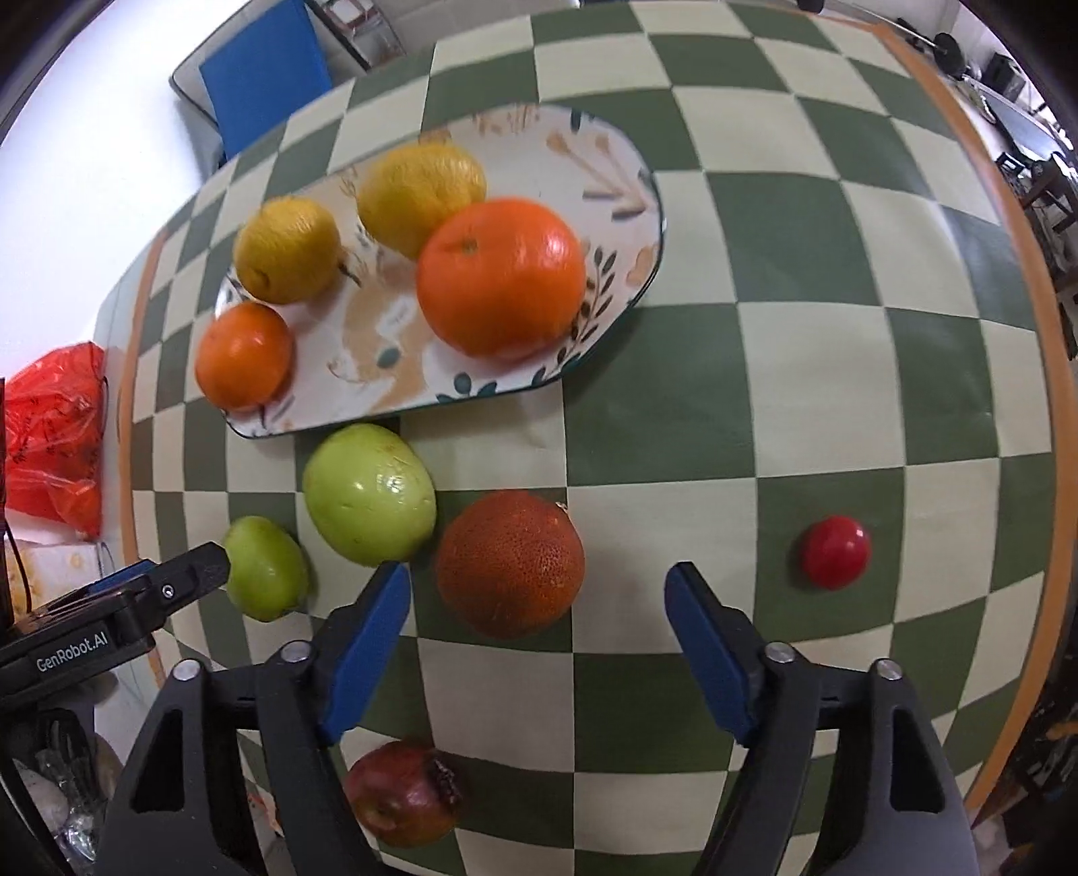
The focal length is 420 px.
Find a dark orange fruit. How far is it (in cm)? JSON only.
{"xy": [509, 562], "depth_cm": 12.5}
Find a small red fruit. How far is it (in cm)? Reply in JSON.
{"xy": [835, 550], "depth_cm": 12.5}
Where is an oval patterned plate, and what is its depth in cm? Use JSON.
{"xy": [377, 378], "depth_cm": 18.3}
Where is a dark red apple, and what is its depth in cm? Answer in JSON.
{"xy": [408, 792], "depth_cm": 14.5}
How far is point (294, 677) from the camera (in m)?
0.064
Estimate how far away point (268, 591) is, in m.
0.169
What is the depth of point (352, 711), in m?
0.069
